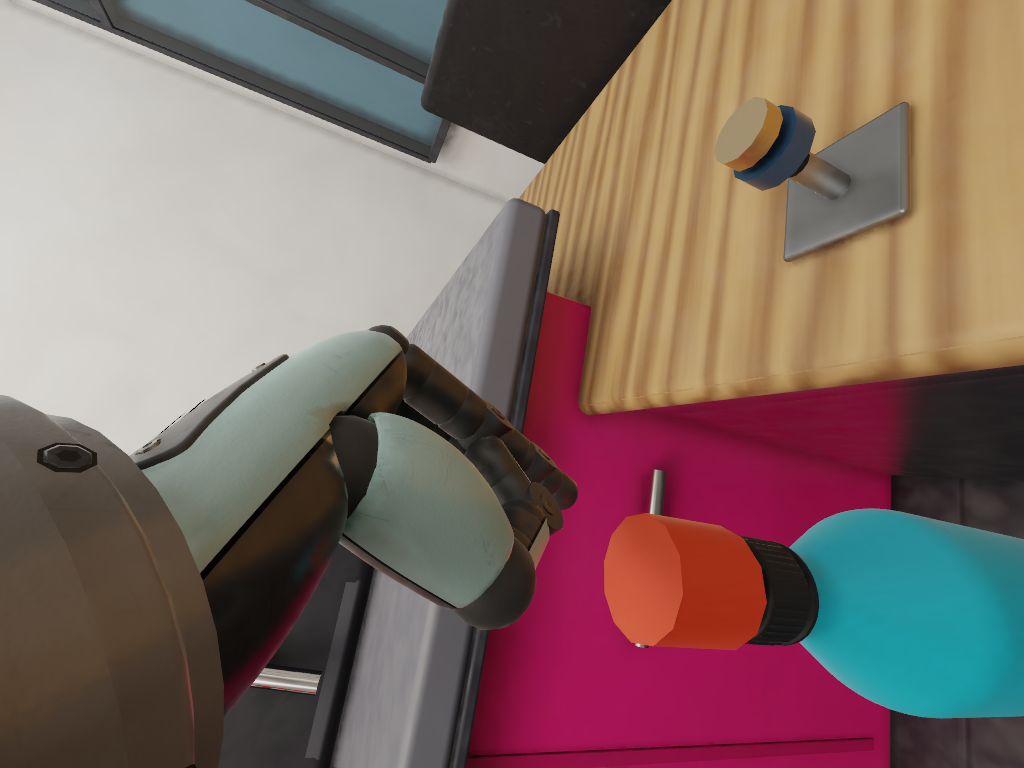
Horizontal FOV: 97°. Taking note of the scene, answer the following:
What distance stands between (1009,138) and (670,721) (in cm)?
74.5

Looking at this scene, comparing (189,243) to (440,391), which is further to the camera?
(189,243)

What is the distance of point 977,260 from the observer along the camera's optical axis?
265mm

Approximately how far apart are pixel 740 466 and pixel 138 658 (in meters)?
0.850

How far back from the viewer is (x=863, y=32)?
37.1cm

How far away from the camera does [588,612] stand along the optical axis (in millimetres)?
630

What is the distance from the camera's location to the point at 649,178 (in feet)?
2.062

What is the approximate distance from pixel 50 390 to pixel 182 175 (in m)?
0.784

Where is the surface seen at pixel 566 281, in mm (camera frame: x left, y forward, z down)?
(-97, 808, -182)

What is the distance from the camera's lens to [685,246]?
51.9cm

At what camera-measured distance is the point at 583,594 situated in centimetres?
63.1

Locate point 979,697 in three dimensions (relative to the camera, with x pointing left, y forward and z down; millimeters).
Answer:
(-136, 133, 91)

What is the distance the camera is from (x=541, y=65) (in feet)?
2.919

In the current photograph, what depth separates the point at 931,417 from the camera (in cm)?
48.3

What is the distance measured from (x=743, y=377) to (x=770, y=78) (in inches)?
12.24

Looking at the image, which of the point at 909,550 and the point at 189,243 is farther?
the point at 189,243

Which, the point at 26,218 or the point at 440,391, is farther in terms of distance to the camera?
the point at 26,218

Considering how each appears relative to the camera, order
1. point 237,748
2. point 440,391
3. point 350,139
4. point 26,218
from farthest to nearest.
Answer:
point 350,139 > point 26,218 > point 237,748 > point 440,391

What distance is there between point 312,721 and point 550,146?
1.267 metres

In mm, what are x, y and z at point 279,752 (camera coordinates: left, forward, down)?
(383, 750, 607)

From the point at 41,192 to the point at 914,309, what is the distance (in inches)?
81.67

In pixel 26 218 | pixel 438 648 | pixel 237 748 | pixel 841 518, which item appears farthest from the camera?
pixel 26 218

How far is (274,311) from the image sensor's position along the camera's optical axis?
5.184 feet
